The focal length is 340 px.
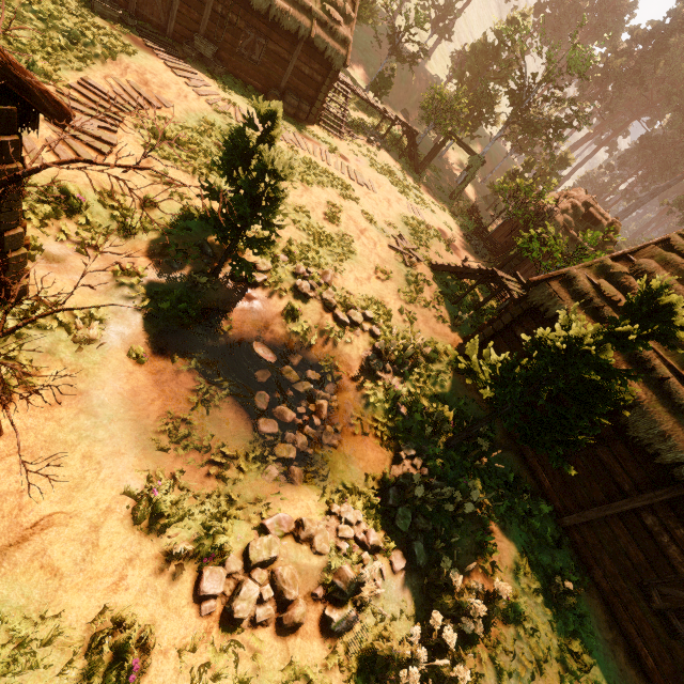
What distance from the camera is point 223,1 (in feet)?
47.2

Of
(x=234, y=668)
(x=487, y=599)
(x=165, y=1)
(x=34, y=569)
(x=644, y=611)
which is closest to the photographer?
(x=34, y=569)

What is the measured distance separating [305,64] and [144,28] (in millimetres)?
7019

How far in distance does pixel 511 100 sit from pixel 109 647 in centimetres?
4096

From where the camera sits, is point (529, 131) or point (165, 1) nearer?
point (165, 1)

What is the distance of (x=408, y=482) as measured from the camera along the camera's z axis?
8.51 meters

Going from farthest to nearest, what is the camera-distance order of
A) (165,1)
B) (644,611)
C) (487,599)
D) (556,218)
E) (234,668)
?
(556,218)
(165,1)
(644,611)
(487,599)
(234,668)

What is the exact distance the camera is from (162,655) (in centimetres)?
449

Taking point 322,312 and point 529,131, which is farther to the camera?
point 529,131

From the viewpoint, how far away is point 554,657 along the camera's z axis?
282 inches

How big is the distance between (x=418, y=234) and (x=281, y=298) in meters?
10.2

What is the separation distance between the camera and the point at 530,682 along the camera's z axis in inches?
260

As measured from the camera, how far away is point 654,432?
793 cm

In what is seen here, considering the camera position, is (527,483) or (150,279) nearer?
(150,279)

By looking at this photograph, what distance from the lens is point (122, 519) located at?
203 inches

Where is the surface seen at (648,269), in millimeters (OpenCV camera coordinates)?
(8722, -2055, 9742)

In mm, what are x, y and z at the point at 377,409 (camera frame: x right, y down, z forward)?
(1058, 2006, 10109)

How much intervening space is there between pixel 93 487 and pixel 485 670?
7828 mm

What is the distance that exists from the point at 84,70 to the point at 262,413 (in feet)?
39.8

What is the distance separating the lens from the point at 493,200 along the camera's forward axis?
1580 inches

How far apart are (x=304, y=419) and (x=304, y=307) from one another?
3546 mm

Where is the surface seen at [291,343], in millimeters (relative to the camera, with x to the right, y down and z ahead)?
(-1480, 47, 9969)

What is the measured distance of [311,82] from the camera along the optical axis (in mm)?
17766
